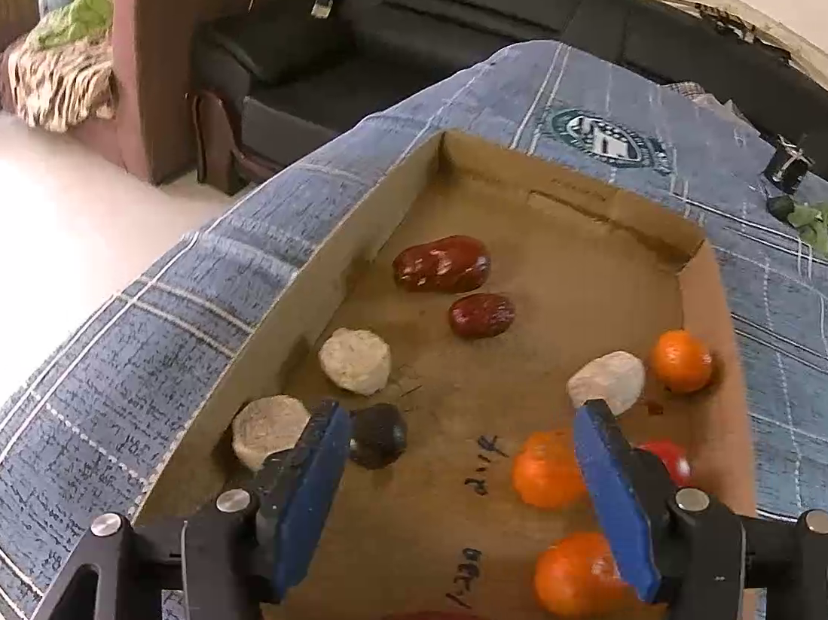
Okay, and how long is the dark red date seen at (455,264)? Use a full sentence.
Taking its longest dimension, the dark red date seen at (455,264) measures about 0.048 meters.
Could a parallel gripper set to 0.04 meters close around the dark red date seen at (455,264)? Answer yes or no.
yes
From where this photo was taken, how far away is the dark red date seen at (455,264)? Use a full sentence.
The camera sees the dark red date seen at (455,264) at a depth of 0.222 meters.
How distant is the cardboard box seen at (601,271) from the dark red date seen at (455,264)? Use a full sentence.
Going straight from the dark red date seen at (455,264) to the cardboard box seen at (601,271) covers 0.111 meters.
